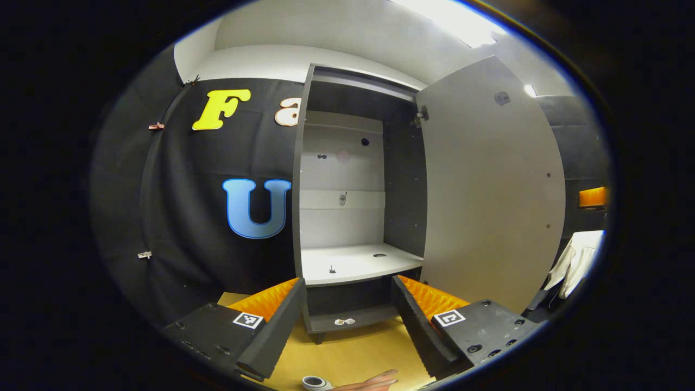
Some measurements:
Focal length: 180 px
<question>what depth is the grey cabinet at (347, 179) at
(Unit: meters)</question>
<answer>From where the picture was taken, the grey cabinet at (347, 179) is about 0.656 m away.</answer>
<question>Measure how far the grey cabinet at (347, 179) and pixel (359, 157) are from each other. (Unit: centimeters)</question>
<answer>Measured point to point, the grey cabinet at (347, 179) and pixel (359, 157) are 11.5 cm apart.</answer>
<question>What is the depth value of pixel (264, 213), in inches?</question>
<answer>Pixel (264, 213) appears at a camera distance of 28.4 in.</answer>
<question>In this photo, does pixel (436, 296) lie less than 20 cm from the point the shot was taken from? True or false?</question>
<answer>true</answer>
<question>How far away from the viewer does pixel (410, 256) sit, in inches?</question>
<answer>The z-distance from the camera to pixel (410, 256) is 19.6 in.</answer>
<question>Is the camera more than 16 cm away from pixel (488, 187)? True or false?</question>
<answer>true</answer>
